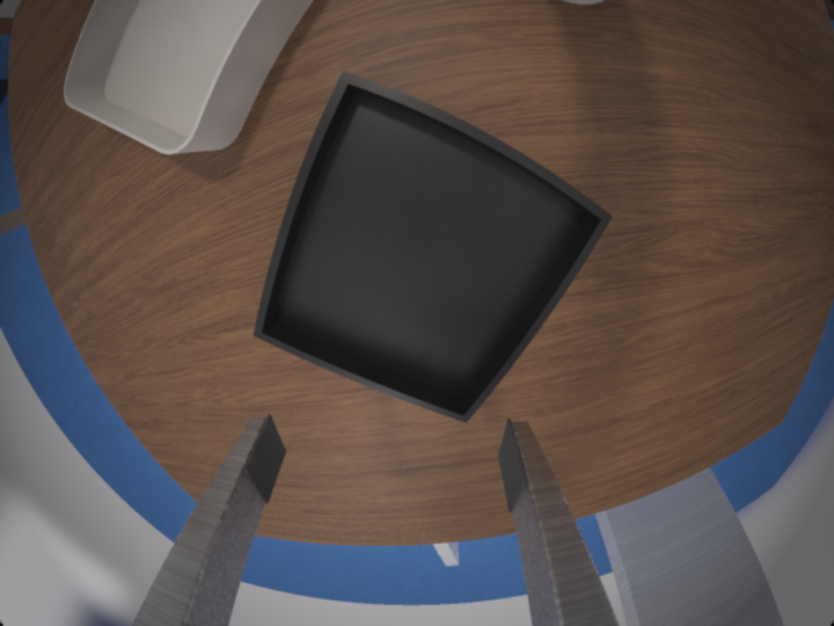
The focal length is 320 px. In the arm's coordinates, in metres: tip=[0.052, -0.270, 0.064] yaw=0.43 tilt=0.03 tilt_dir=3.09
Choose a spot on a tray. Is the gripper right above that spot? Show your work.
Tray: at (419, 250)
Spot straight below the gripper: (411, 270)
Gap right in the picture ≈ 0.006 m
Gap up in the picture ≈ 0.014 m
Picture right, in the arm's axes = (cos(yaw), sin(yaw)) = (cos(0.43), sin(0.43)) = (0.909, 0.417)
Picture up, in the arm's axes = (-sin(yaw), cos(yaw)) = (-0.417, 0.909)
Move = gap right × picture right + gap up × picture up = 0.006 × (0.909, 0.417) + 0.014 × (-0.417, 0.909) = (0.000, 0.015) m
New position = tip + move = (0.052, -0.270) + (0.000, 0.015) = (0.052, -0.255) m
Distance to move = √(0.000² + 0.015²) = 0.015 m
Lined up (within 0.02 m)? 0.015 < 0.02, so yes
